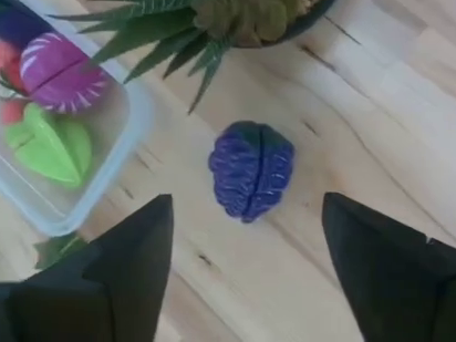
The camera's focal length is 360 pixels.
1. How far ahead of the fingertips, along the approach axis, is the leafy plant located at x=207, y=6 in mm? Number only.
52
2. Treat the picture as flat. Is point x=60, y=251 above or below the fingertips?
below
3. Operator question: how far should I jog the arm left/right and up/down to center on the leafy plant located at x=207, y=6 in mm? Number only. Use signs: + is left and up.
(14, 57)
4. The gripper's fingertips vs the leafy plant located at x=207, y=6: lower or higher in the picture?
lower
